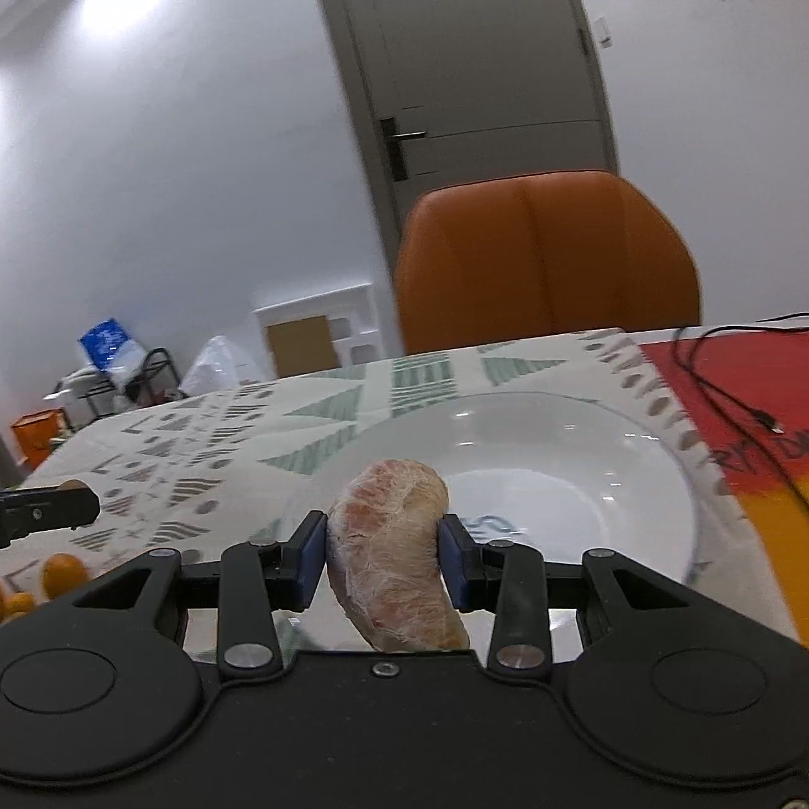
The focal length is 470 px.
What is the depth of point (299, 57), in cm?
125.2
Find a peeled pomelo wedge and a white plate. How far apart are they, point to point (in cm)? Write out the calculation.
Peeled pomelo wedge: at (393, 547), depth ≈ 11.5 cm
White plate: at (645, 478), depth ≈ 21.2 cm
Offset across the image ≈ 13.2 cm
Depth offset = 21.2 − 11.5 = 9.7 cm
Distance = √(offset across the image² + depth offset²) = √(13.2² + 9.7²) = 16.4 cm
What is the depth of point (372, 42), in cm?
120.9
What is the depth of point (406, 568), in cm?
11.1
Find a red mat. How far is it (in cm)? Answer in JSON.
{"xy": [758, 379], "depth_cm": 30.6}
